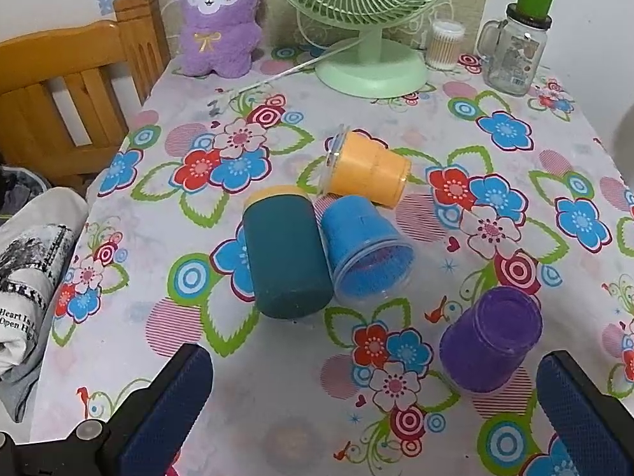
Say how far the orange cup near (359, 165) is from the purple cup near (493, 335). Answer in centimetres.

About 20.3 cm, straight-line.

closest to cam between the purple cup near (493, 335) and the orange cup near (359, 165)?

The purple cup sits closer.

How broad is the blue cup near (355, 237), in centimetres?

My estimate is 6.6 cm.

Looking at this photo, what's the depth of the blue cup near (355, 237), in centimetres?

Approximately 31.2 cm.

